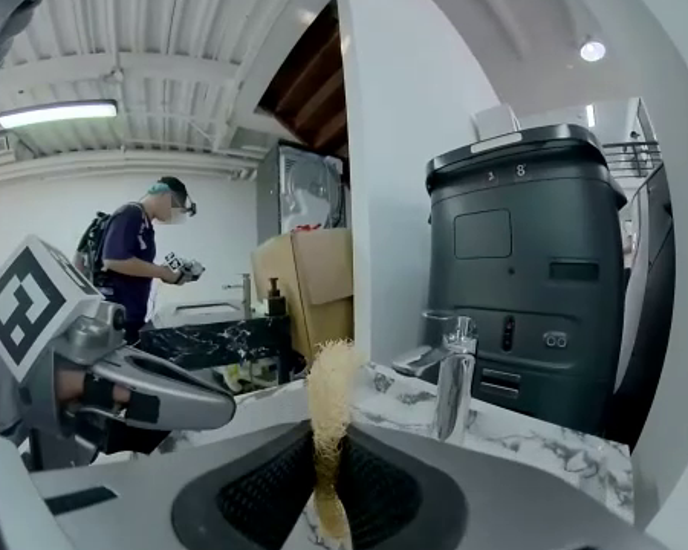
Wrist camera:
**Question:** Checking: how far is the chrome faucet located at [454, 370] from my camera right now? Measure in centimetres.
**Answer:** 25 centimetres, roughly.

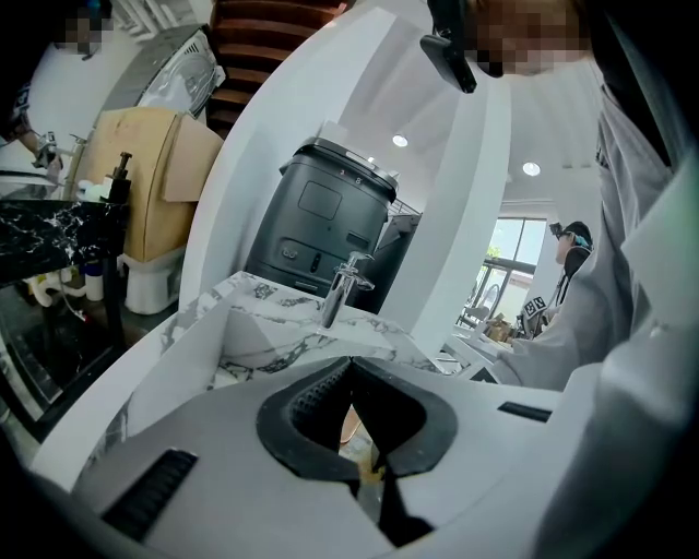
**Question:** Checking: how far is pixel [448, 195] from my camera right now? Measure in centimetres.
**Answer:** 59 centimetres, roughly.

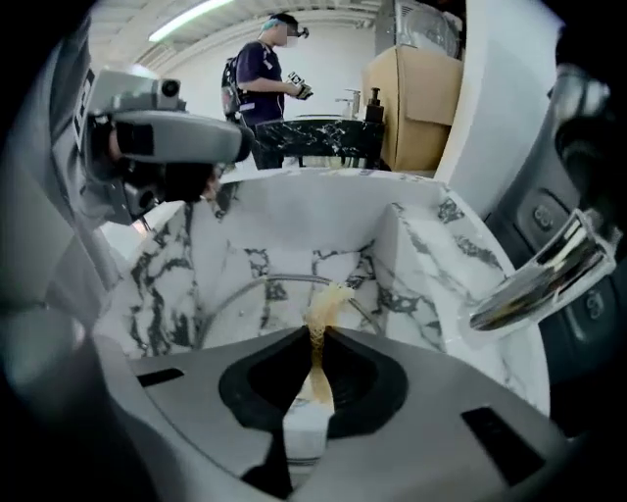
**Question:** Checking: how far is the rectangular stone sink located at [411, 245] from my camera right now? Measure in centimetres.
**Answer:** 17 centimetres, roughly.

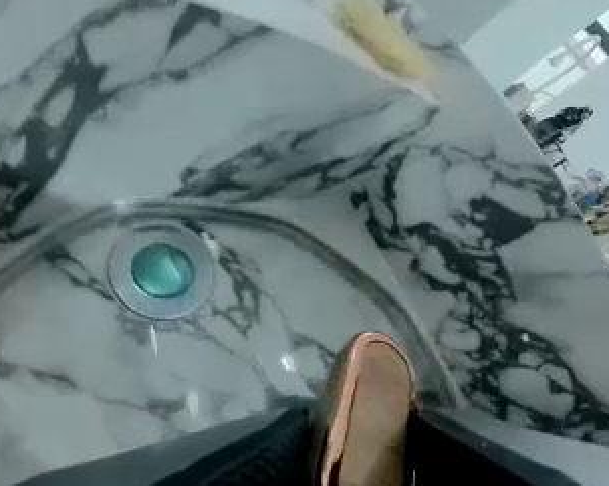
**Question:** Checking: how far is the teal drain located at [160, 271] from my camera right now? Measure in centimetres.
**Answer:** 17 centimetres, roughly.

